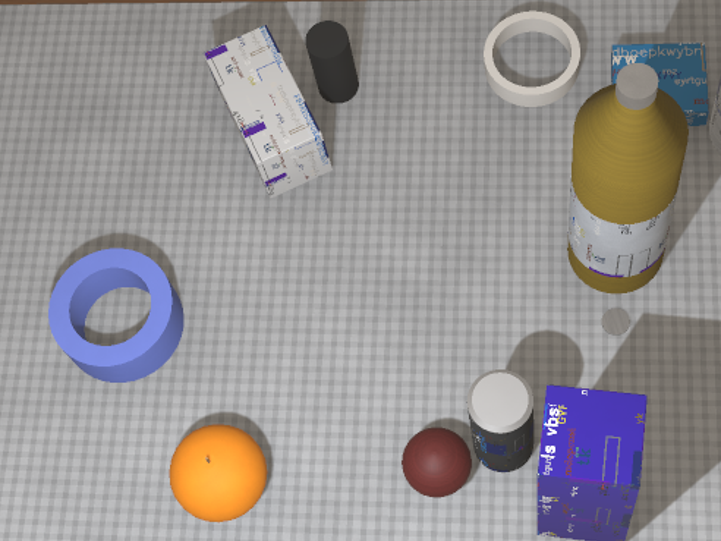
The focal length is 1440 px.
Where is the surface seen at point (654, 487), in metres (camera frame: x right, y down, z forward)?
(0.254, 0.187, 1.238)

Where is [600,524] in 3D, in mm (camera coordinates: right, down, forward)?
(194, 205, 1160)

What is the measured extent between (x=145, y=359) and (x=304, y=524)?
206 mm

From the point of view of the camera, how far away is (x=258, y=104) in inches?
52.71

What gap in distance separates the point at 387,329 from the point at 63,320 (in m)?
0.294

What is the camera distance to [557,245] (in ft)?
4.376

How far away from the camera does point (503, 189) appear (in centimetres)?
136.1

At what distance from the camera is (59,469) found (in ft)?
4.284

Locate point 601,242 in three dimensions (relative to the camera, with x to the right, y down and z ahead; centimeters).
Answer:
(20.3, -2.3, 121.2)

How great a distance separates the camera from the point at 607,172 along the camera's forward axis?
1.096 meters

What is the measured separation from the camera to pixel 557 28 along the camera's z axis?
1398 mm

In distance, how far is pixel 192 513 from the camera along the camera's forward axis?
1229 millimetres

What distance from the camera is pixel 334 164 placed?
54.79 inches

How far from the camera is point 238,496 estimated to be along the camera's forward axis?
47.78 inches

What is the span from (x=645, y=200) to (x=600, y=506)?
24.1cm
